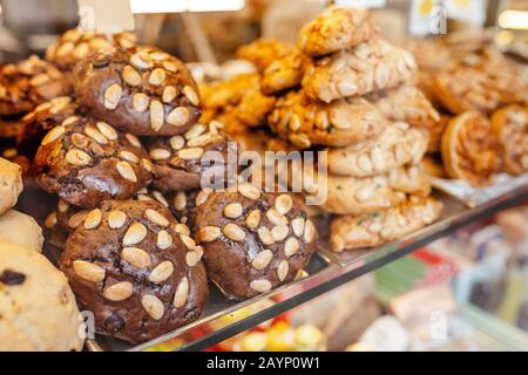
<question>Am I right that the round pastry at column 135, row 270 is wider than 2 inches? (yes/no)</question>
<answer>Yes.</answer>
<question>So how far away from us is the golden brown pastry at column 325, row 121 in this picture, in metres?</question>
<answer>0.571 metres.</answer>
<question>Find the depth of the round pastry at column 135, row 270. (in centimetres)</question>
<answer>46.3 centimetres.</answer>
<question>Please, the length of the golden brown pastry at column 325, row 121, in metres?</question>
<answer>0.092 metres.</answer>
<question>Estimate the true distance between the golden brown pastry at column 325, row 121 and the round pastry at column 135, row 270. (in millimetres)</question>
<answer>197 millimetres.</answer>
